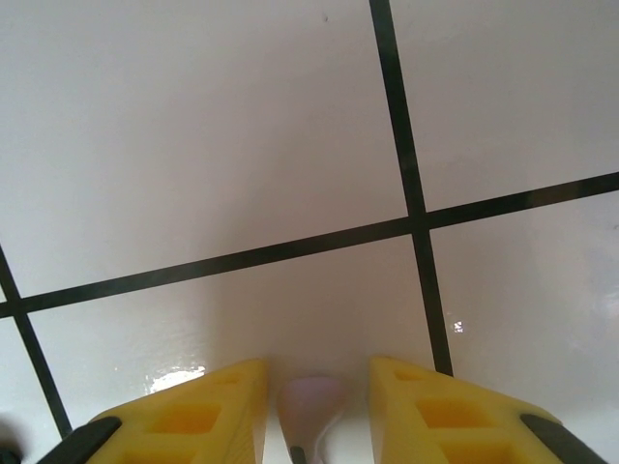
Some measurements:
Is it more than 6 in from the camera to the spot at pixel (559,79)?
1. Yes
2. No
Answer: 2
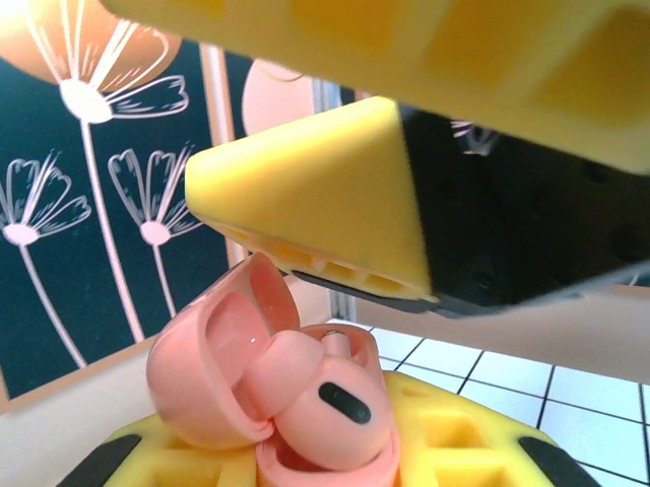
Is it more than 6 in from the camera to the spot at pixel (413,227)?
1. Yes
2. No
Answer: 2
